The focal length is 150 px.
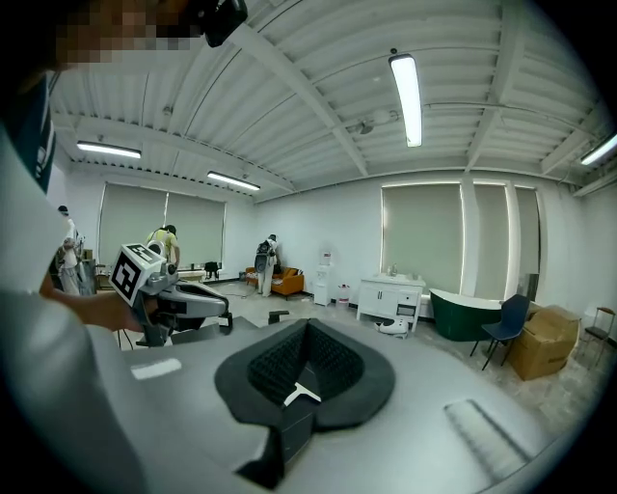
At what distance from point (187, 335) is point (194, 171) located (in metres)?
3.736

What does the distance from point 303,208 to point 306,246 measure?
100.2 centimetres

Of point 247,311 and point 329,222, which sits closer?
point 247,311

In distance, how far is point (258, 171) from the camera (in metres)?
2.838

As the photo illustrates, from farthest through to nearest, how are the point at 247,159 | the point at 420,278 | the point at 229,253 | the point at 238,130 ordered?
the point at 229,253
the point at 247,159
the point at 420,278
the point at 238,130

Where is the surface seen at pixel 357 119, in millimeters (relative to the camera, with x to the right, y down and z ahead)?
(568, -1489, 1338)

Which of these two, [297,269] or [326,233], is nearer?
[326,233]

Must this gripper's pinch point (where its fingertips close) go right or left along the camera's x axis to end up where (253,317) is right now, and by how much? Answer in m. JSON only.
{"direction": "left", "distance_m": 0.967}

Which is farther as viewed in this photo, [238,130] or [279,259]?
[279,259]

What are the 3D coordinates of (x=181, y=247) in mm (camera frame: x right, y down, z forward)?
(-3543, 30, 3317)

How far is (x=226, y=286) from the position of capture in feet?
12.837

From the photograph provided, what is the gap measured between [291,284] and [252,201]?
329.4 centimetres

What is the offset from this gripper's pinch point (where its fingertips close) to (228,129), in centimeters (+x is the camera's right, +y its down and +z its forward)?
(-115.9, -176.2, 153.1)

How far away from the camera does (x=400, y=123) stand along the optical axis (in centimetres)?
140.5

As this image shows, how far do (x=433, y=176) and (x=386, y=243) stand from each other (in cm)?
165.7

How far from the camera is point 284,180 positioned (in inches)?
135.26

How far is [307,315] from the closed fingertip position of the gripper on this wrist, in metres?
2.764

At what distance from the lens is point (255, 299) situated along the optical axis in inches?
124.76

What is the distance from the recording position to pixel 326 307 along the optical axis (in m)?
2.952

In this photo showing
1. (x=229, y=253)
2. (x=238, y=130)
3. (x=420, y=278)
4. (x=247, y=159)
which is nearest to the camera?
(x=238, y=130)

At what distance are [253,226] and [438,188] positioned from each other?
5290 mm

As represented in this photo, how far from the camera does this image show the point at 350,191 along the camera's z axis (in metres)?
3.086

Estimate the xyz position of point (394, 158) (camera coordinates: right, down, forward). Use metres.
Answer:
(1.586, -1.616, 2.219)

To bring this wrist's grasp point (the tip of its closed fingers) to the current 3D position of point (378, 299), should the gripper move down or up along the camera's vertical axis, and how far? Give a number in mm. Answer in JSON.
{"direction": "down", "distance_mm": 830}

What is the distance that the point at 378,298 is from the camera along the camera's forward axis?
7.246 ft

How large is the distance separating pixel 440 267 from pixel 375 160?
234.1 cm

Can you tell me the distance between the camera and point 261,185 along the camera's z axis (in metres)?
3.915
